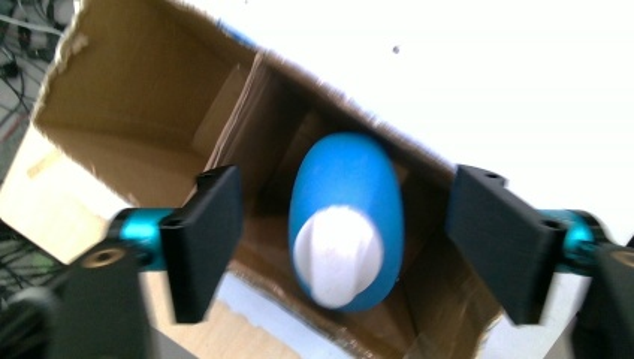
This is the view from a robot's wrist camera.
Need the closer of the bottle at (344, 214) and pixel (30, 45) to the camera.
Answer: The bottle at (344, 214)
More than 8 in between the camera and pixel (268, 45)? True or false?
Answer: True
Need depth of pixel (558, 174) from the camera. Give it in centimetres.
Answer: 28.6 cm
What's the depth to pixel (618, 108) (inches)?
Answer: 10.9 in
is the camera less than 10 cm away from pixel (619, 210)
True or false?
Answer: False
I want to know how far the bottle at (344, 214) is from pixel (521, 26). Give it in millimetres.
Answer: 276 mm
